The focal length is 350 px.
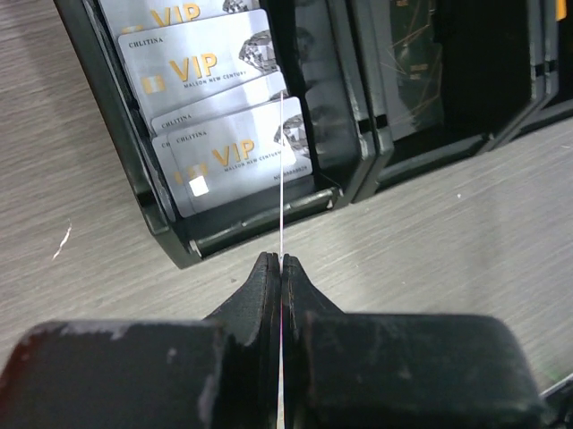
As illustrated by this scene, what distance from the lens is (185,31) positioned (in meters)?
0.198

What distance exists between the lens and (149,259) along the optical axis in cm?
23.9

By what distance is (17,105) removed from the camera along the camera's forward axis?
0.645 ft

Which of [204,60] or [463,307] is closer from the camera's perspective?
[204,60]

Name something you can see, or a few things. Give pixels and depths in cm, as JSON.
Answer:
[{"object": "stacked cards", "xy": [206, 66], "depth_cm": 20.6}]

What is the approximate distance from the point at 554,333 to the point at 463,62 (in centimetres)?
34.6

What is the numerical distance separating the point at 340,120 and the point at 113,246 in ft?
0.542

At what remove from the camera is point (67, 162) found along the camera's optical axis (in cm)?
21.1

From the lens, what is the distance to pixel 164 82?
0.661 ft

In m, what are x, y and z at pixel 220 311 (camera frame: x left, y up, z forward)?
(0.016, -0.023, 0.084)

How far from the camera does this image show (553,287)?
1.252 ft

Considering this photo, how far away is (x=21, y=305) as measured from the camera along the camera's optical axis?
22.0 centimetres

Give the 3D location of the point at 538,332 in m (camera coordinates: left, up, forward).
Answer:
(-0.284, -0.132, 0.393)

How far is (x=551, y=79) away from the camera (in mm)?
211

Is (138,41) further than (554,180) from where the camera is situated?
No

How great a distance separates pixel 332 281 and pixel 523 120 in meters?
0.178

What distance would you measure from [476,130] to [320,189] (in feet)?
0.416
